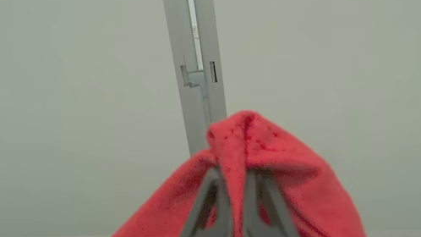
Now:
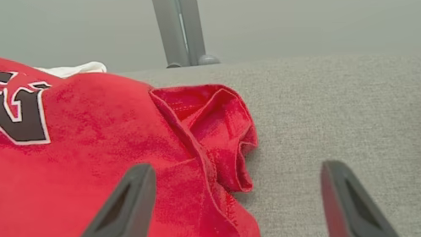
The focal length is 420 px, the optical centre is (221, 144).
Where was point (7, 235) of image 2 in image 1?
out of view
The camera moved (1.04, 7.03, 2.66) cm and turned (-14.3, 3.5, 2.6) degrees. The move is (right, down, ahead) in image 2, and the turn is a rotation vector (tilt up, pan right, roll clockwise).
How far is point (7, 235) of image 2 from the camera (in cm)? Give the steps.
Same point in image 1: out of view, so can't triangulate
Depth by eye ≈ 22.4 cm
